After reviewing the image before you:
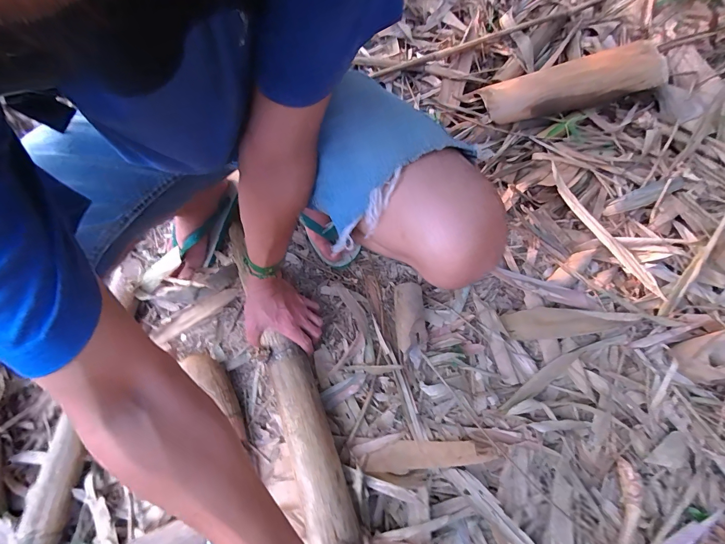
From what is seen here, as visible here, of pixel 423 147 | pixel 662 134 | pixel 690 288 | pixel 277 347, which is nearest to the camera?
pixel 423 147

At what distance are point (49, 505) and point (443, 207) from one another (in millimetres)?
705

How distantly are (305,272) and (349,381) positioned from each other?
225 millimetres

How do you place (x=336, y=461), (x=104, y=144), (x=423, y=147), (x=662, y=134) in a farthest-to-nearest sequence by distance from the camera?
1. (x=662, y=134)
2. (x=336, y=461)
3. (x=104, y=144)
4. (x=423, y=147)

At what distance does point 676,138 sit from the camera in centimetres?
76.3

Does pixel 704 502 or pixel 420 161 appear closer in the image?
pixel 420 161

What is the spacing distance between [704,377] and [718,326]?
0.325ft

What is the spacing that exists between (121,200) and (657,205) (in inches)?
36.29

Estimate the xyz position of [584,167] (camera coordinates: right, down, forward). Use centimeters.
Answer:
(47.5, -22.5, 73.1)

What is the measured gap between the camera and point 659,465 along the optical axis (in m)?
0.52

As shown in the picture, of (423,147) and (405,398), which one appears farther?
(405,398)

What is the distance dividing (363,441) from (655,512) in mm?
450

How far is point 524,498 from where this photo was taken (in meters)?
0.51

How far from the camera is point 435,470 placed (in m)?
0.51

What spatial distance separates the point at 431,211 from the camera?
31.2 centimetres

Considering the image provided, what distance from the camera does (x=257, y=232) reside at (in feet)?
1.45

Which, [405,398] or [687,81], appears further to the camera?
[687,81]

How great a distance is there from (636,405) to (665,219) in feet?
1.25

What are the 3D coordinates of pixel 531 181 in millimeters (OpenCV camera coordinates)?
(370, -199, 746)

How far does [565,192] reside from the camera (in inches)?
26.80

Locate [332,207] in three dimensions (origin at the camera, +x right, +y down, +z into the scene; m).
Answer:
(-0.034, -0.072, 0.377)

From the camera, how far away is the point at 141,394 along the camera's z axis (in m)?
0.28

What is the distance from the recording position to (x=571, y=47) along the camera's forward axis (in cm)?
90.6
